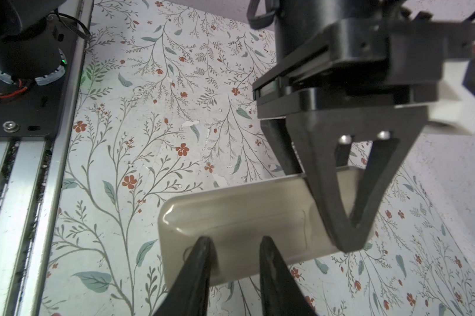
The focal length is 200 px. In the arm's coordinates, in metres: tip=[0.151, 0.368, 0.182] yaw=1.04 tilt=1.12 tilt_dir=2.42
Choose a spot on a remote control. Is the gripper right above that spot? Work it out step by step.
Remote control: pixel (245, 217)
Going straight down, the gripper lands at: (228, 249)
Error right in the image: about 0.006 m
Error up in the image: about 0.013 m
Image right, in the arm's axes = (cos(yaw), sin(yaw)) = (cos(1.04), sin(1.04)) = (0.506, 0.862)
Image up, in the arm's axes = (-sin(yaw), cos(yaw)) = (-0.862, 0.506)
Move = error right * image right + error up * image up = 0.006 * (0.506, 0.862) + 0.013 * (-0.862, 0.506) = (-0.008, 0.012) m
New position = tip + move = (0.151, 0.368) + (-0.008, 0.012) = (0.143, 0.380) m
Length of the move = sqrt((-0.008)^2 + 0.012^2) = 0.014 m
Lined up (within 0.02 m)? 0.014 < 0.02, so yes
